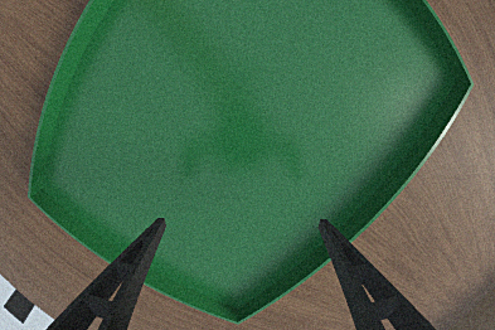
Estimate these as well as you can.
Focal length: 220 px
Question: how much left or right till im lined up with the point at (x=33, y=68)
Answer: 0.167 m left to line up with the point at (x=33, y=68).

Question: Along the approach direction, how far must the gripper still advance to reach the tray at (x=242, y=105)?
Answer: Approx. 0.031 m.

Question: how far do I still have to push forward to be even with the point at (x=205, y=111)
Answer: 0.031 m more.

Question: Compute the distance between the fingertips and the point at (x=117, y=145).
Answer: Estimated at 0.097 m.

